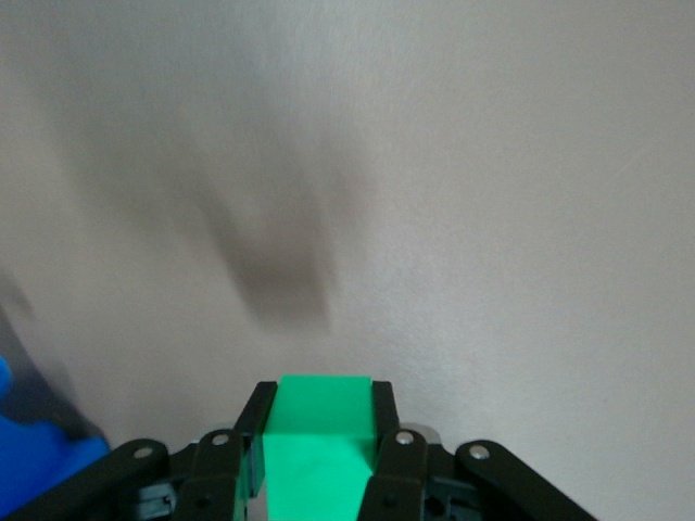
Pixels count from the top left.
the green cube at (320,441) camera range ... 12 cm
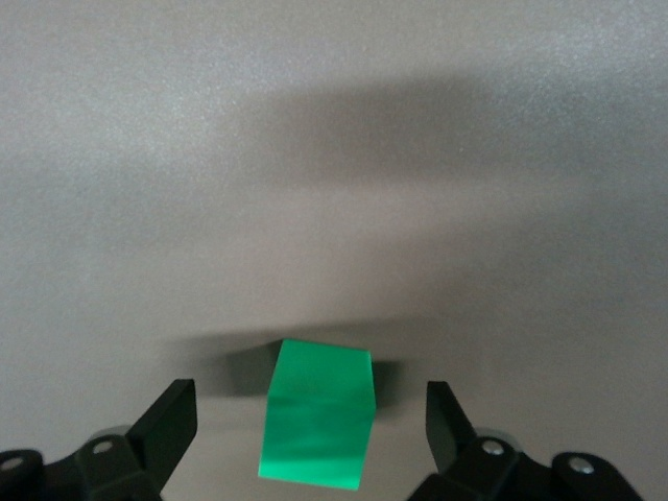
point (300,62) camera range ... 12 cm
